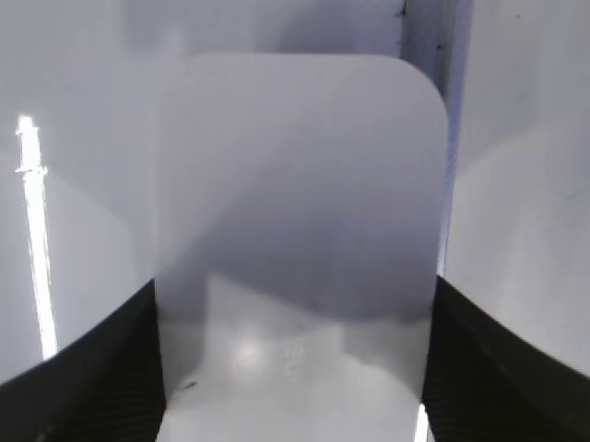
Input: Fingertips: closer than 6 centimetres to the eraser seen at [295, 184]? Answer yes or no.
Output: Yes.
